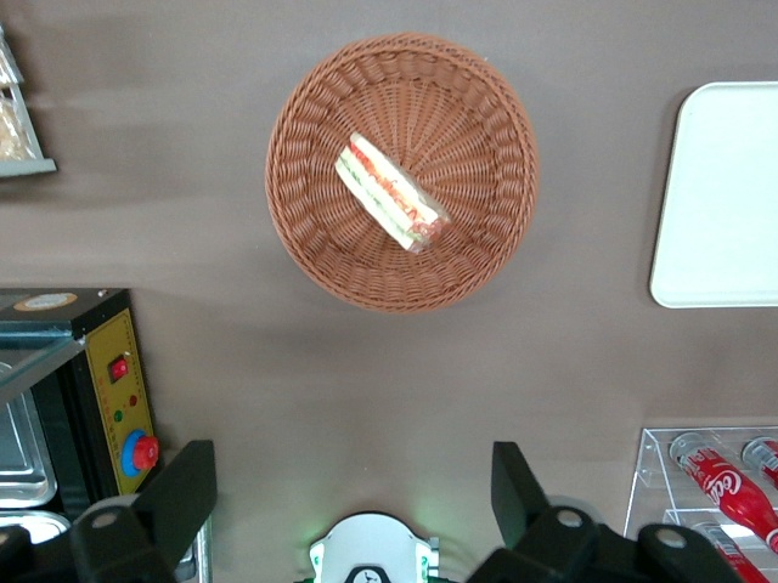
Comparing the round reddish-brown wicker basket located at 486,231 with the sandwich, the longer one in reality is the round reddish-brown wicker basket.
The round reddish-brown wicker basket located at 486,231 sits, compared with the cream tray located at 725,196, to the left in the photo.
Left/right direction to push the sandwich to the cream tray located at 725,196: right.
